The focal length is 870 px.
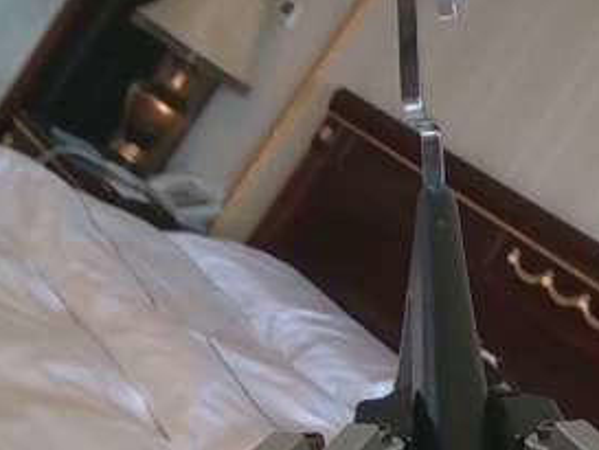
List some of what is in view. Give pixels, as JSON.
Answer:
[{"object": "hanger", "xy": [409, 42]}]

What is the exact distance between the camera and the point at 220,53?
2750mm

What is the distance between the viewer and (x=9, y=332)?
1.187m

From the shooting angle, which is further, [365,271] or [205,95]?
[205,95]

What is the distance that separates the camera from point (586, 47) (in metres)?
2.232

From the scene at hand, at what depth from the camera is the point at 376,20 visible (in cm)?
272.7

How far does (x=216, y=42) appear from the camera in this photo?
273.9 centimetres

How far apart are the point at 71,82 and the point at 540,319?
8.559 feet

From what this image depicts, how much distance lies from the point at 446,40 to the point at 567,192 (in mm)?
652

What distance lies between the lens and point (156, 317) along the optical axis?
1438mm

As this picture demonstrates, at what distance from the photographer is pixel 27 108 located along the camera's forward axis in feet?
12.869

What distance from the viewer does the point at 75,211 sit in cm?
171.0

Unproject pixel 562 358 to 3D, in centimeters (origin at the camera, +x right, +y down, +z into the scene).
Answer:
(61.5, 31.2, 196.1)

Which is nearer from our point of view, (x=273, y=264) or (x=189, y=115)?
(x=273, y=264)

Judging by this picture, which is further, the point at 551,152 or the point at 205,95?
the point at 205,95

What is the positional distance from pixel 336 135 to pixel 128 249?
3.394 feet

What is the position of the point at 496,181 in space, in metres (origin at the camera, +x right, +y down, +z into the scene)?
(0.515, -0.115, 2.206)

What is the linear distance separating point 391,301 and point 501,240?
14.13 inches
